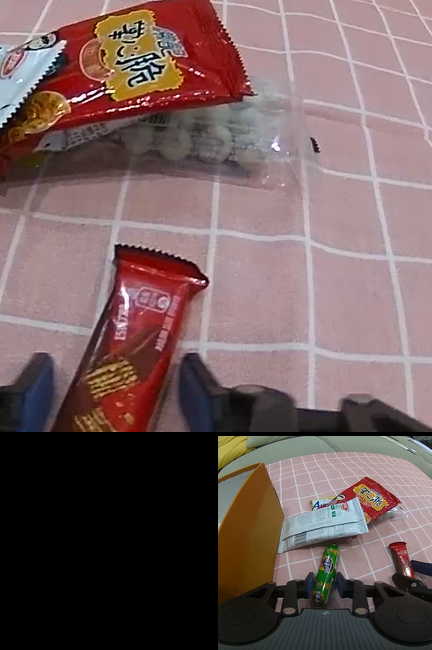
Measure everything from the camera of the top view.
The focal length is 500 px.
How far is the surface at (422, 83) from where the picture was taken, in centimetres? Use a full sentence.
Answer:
The surface at (422, 83) has a depth from the camera of 28.8 centimetres.
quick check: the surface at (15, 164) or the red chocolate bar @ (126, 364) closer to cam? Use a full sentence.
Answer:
Weighing the surface at (15, 164) against the red chocolate bar @ (126, 364) for camera distance, the nearer is the red chocolate bar @ (126, 364).
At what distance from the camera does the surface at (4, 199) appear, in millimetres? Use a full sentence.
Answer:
From the lens, the surface at (4, 199) is about 199 millimetres away.
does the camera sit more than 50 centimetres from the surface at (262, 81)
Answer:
No.
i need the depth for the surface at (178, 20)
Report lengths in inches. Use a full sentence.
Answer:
The camera sees the surface at (178, 20) at a depth of 8.6 inches.
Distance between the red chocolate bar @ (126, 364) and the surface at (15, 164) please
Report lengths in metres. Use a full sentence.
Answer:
A string stretched from the red chocolate bar @ (126, 364) to the surface at (15, 164) would measure 0.120 metres.
